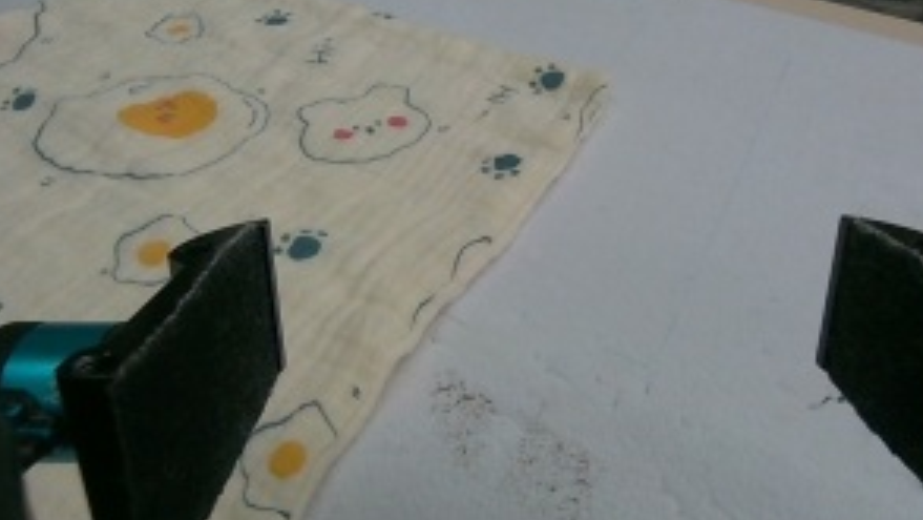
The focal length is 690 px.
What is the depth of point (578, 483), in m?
0.169
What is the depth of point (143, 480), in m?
0.065
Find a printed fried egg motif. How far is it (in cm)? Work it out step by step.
Position in the image: (155, 127)
Endpoints: (42, 127), (263, 127)
Size in the image = 263 - 42 = 221 px
Physical size: about 8.9 cm
Distance = focal length * physical size / size in the image = 690 * 8.9 / 221 = 27.8 cm
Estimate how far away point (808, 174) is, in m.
0.260
